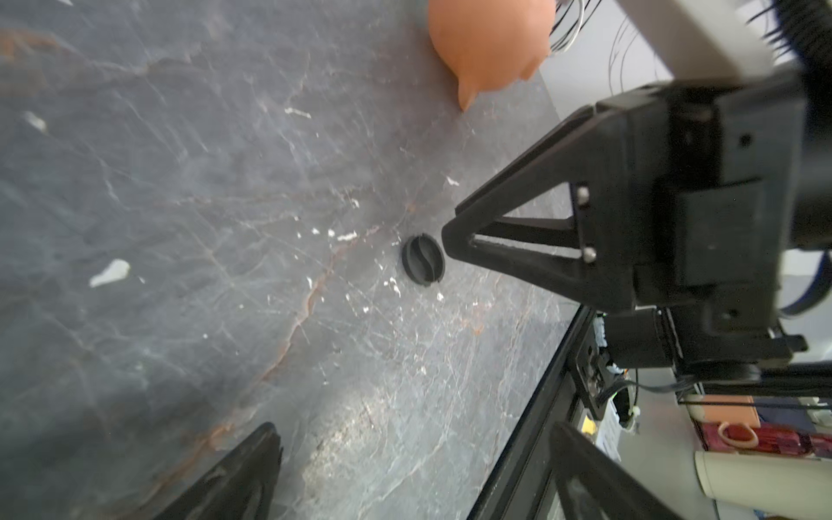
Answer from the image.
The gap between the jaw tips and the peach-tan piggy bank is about 28.0 centimetres.
